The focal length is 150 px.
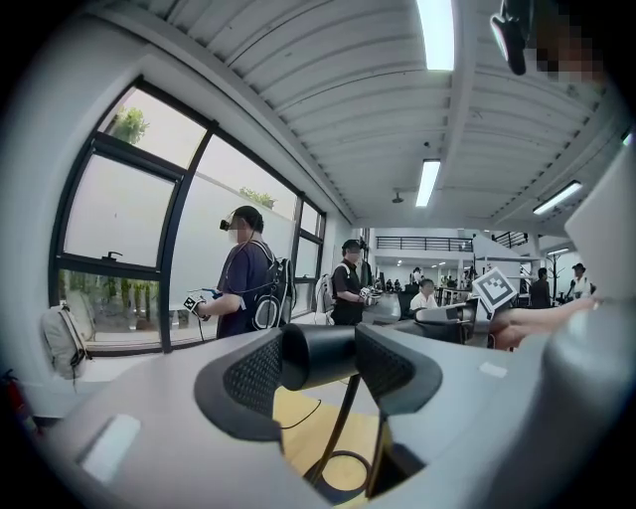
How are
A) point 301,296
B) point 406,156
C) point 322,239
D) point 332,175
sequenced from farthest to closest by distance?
point 322,239 → point 301,296 → point 332,175 → point 406,156

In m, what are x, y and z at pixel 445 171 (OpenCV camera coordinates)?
(1.771, -1.140, 1.527)

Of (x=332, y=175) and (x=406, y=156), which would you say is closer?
(x=406, y=156)

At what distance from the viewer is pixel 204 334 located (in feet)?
4.024

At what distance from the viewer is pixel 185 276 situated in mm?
1065

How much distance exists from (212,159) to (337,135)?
1.461m

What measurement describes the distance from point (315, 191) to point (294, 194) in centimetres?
36.3

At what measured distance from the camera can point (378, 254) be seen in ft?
14.984

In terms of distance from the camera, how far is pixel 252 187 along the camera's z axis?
1.687 m

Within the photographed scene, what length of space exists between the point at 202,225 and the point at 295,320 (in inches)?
77.60

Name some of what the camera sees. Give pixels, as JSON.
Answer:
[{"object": "round bar", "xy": [315, 354]}]

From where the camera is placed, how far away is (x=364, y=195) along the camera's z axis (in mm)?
2948

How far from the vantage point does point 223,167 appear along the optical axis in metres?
1.307

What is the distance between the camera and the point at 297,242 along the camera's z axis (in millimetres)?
2434

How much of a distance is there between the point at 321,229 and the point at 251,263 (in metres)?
2.662

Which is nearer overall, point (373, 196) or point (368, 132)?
point (368, 132)

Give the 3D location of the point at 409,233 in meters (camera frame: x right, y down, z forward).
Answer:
(2.948, -0.671, 4.284)

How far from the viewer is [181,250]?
1.030 m
